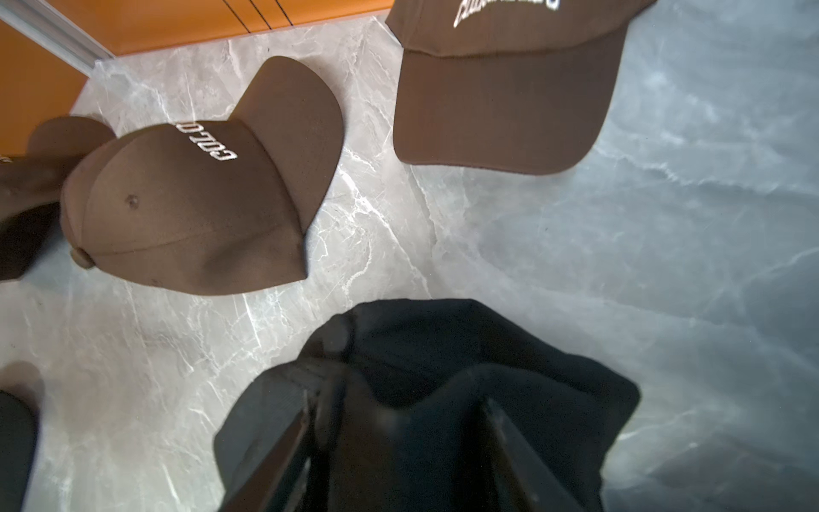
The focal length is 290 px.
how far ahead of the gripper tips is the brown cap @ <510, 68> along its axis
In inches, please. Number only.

6.2

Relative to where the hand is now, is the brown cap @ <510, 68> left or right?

right

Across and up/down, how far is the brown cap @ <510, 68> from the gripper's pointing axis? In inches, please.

2.8 to the right and 4.1 up

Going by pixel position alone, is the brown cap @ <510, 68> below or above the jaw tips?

above

